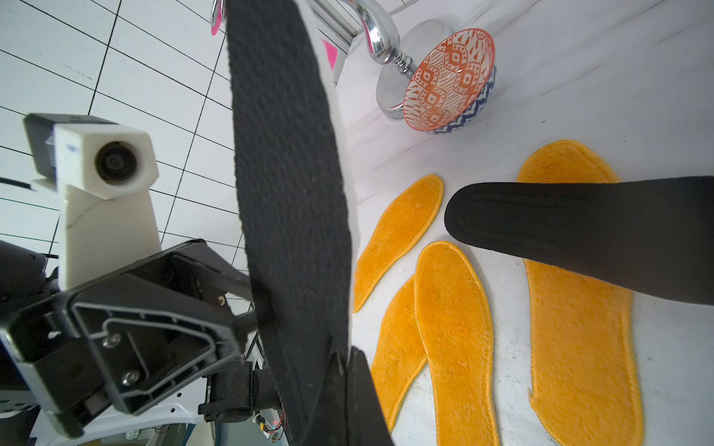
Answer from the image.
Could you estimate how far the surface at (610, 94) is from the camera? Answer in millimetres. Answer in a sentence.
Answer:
The surface at (610, 94) lies at roughly 221 millimetres from the camera.
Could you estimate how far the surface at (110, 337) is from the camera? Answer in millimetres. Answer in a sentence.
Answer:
The surface at (110, 337) lies at roughly 114 millimetres from the camera.
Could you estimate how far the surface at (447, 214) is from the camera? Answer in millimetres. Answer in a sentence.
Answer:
The surface at (447, 214) lies at roughly 296 millimetres from the camera.
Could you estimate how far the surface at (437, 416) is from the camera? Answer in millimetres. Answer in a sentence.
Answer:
The surface at (437, 416) lies at roughly 260 millimetres from the camera.
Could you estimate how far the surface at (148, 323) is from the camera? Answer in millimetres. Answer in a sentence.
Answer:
The surface at (148, 323) lies at roughly 113 millimetres from the camera.
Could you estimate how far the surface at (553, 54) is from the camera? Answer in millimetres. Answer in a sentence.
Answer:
The surface at (553, 54) lies at roughly 265 millimetres from the camera.
